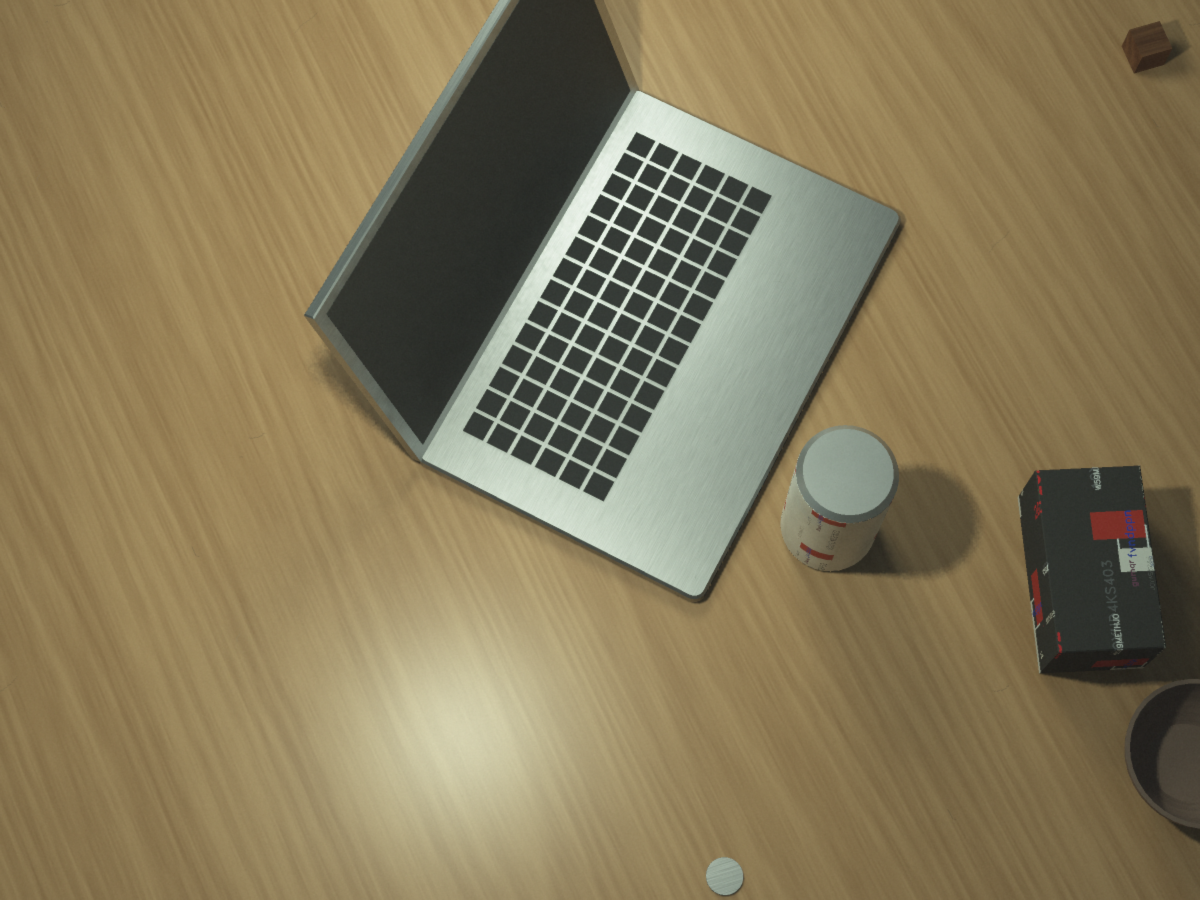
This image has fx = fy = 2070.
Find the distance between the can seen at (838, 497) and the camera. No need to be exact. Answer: 1.3 m
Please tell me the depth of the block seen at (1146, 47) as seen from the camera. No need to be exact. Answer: 1.5 m
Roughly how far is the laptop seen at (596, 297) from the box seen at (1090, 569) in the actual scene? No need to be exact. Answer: 0.4 m
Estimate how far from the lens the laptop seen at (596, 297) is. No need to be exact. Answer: 1.5 m
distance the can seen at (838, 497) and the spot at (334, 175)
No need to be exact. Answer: 0.5 m
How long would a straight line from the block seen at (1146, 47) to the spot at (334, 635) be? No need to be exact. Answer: 0.7 m
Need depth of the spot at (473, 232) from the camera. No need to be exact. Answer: 1.4 m
